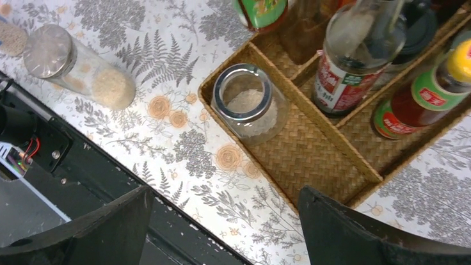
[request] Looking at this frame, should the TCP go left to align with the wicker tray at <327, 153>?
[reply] No.
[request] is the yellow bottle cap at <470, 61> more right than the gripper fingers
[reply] Yes.
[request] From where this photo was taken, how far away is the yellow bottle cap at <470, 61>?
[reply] 19.6 cm.
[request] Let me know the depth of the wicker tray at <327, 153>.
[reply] 39.2 cm.
